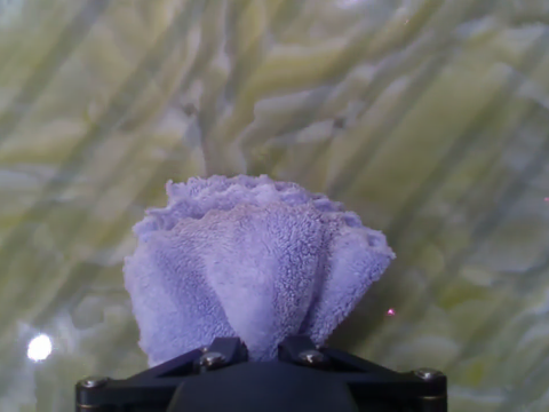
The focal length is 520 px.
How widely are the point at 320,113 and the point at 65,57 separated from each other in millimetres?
137

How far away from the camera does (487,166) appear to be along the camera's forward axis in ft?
0.946

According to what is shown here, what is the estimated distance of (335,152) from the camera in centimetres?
28.2

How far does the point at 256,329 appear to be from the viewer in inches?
6.57

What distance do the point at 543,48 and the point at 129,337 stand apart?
0.276 m

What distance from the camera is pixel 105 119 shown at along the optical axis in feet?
0.897

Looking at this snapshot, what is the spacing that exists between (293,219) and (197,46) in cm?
13.3

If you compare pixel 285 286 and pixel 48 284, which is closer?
pixel 285 286

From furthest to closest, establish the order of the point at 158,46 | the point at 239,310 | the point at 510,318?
the point at 510,318 → the point at 158,46 → the point at 239,310

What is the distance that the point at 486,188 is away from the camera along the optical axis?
290mm

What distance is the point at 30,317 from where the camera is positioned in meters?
0.283

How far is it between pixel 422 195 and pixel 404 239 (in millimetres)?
27

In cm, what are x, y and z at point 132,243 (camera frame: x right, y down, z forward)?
(-7.8, 2.0, 28.2)

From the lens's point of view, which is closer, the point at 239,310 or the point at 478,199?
the point at 239,310

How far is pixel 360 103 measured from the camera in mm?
280

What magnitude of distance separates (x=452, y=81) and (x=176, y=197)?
165mm

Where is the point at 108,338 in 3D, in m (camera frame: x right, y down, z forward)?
(-0.092, 0.073, 0.287)

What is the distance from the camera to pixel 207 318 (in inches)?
7.06

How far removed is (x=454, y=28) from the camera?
0.278 metres

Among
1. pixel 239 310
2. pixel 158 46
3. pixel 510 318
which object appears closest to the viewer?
pixel 239 310

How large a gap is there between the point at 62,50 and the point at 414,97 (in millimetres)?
188

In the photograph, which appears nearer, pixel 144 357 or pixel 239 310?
pixel 239 310

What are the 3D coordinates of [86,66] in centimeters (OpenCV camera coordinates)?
(-9.8, -7.3, 27.0)
